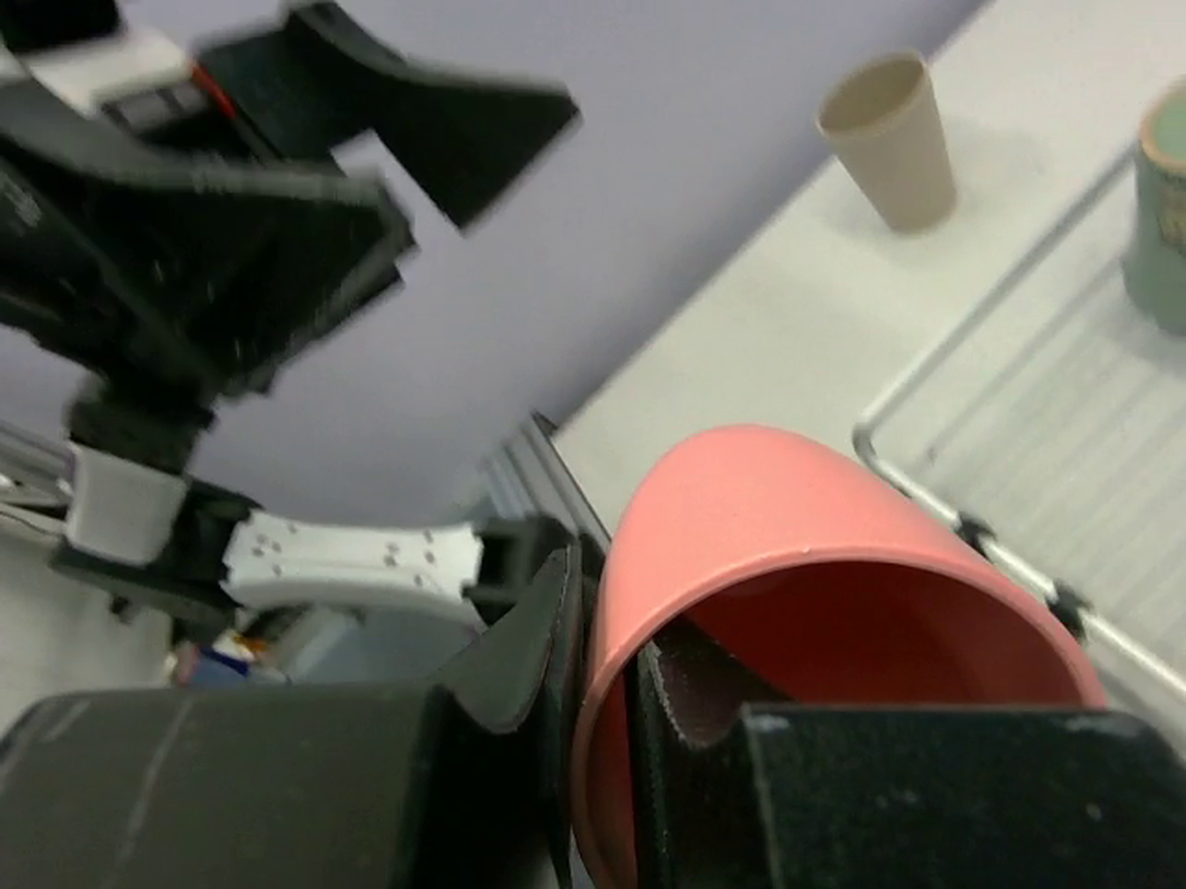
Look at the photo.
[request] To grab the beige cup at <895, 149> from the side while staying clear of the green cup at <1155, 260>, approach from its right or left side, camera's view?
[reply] Left.
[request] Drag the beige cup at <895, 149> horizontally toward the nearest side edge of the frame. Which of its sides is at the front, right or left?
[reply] Right.
